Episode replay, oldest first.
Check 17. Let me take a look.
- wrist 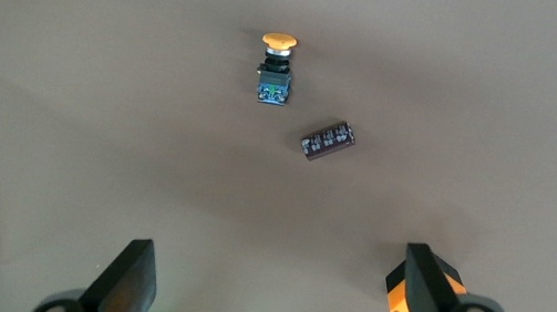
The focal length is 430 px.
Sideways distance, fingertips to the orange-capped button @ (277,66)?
Left: 0.027 meters

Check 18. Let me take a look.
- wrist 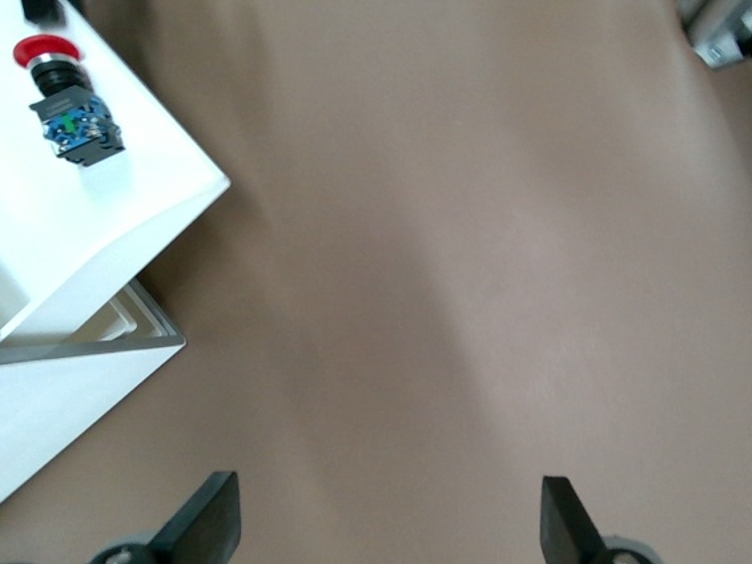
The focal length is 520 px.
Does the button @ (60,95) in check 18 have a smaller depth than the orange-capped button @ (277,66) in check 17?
Yes

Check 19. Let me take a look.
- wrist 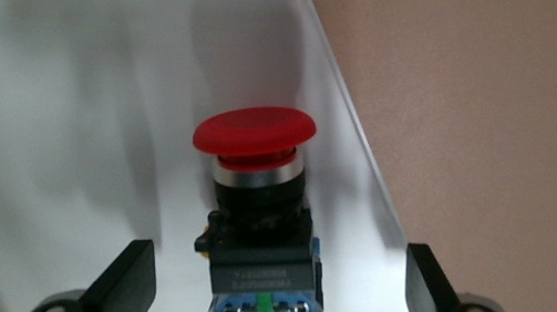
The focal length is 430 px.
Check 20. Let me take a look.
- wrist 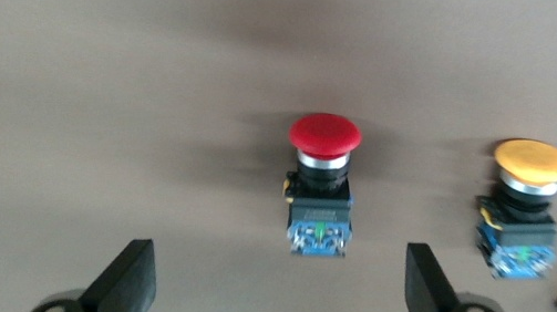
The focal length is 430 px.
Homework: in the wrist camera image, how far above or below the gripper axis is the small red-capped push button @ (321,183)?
Up: 0.005 meters

